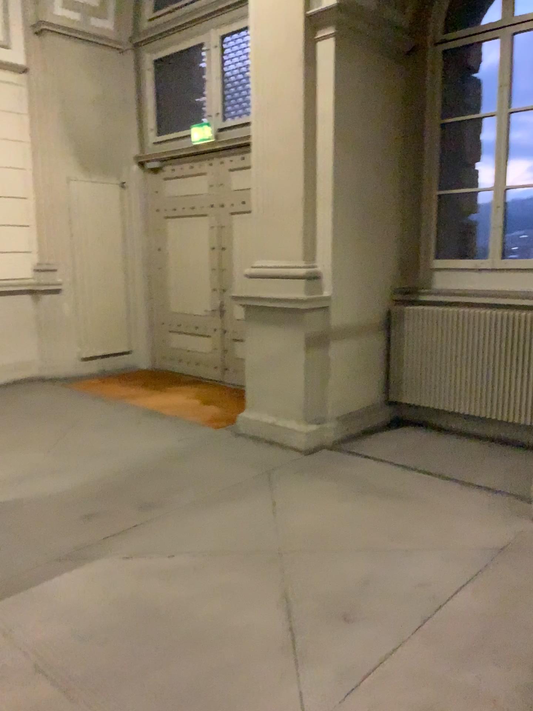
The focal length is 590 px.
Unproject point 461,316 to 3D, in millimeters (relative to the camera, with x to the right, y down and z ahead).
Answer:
(1650, -262, 4988)

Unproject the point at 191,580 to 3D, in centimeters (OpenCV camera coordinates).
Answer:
(-38, 119, 303)

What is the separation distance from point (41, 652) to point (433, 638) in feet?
5.48

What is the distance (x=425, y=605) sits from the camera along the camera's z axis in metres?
2.81

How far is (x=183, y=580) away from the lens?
9.94ft

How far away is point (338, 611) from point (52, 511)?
203cm

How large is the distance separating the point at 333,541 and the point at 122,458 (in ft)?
6.71

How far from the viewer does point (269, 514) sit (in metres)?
3.81

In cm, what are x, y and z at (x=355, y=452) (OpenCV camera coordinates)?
(75, 88, 495)

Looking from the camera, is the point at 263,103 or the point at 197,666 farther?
the point at 263,103

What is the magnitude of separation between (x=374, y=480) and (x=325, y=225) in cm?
207

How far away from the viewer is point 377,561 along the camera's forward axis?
321 centimetres

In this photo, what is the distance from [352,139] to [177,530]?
3.43 m

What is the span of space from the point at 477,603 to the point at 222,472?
217 cm

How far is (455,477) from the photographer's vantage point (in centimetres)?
432

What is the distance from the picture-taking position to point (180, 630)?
2.63 m

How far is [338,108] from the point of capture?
15.7 feet

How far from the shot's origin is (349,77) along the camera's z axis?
484cm

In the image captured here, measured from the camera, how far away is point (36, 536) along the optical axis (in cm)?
350
